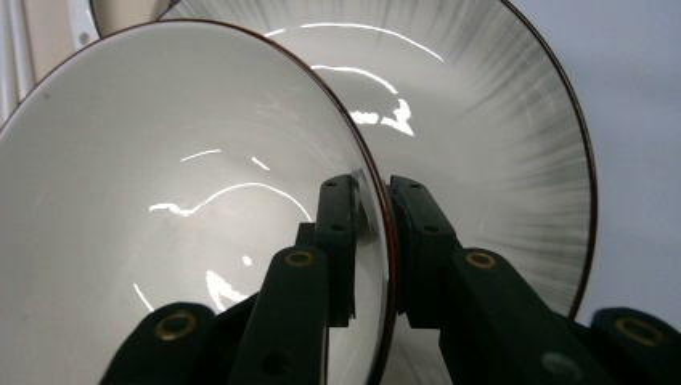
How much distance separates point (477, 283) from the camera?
0.062m

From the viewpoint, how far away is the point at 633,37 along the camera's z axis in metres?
0.129

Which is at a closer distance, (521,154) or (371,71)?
(521,154)

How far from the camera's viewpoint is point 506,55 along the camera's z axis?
110mm

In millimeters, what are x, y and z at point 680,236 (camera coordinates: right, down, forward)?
(114, 14, 116)

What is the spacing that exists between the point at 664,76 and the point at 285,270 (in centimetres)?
15.1

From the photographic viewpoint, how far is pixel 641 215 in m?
0.119

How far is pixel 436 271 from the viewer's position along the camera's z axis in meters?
0.074

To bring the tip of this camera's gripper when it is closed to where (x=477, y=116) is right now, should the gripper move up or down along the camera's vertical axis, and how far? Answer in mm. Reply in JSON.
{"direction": "up", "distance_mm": 35}

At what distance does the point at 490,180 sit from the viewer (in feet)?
0.391

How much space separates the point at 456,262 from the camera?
0.068 m

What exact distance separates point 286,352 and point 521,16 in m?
0.113

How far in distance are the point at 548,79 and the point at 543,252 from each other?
0.051 meters

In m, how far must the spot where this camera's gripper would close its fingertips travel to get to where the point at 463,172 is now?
0.041

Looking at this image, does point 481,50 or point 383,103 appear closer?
point 481,50

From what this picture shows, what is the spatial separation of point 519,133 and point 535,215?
0.027 m

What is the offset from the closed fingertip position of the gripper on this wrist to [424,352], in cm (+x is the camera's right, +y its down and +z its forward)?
(2.1, 4.8, 1.0)

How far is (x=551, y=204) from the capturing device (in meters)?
0.102

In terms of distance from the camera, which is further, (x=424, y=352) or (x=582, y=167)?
(x=424, y=352)

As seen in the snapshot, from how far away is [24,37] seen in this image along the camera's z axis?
199 millimetres

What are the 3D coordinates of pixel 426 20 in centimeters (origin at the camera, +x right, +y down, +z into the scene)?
(3.2, -6.3, 12.5)

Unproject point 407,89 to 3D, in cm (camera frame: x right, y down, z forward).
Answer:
(2.6, -4.0, 13.4)

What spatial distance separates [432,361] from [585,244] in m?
0.062

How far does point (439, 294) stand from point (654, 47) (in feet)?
0.430

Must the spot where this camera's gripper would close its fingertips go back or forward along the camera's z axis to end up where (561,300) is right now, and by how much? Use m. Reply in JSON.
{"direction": "back", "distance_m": 0.020}
